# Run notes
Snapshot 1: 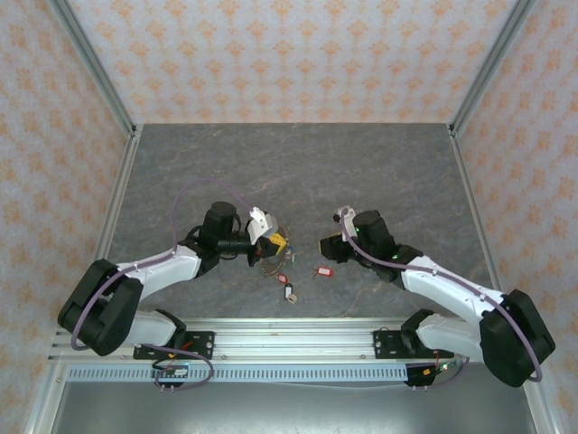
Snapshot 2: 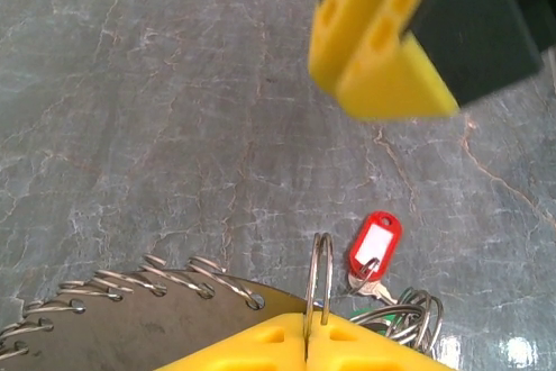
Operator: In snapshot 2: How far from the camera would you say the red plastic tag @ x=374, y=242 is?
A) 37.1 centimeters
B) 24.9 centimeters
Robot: B
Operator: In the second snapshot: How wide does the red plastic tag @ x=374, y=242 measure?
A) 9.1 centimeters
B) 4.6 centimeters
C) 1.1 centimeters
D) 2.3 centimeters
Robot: D
